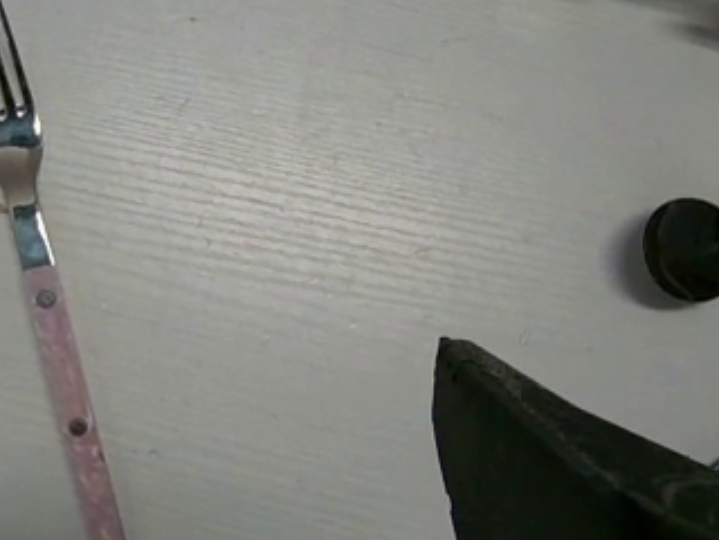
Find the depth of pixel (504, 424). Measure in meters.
about 0.114 m
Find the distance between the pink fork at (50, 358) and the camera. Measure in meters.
about 0.299 m
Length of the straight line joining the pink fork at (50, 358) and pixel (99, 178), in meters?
about 0.068 m
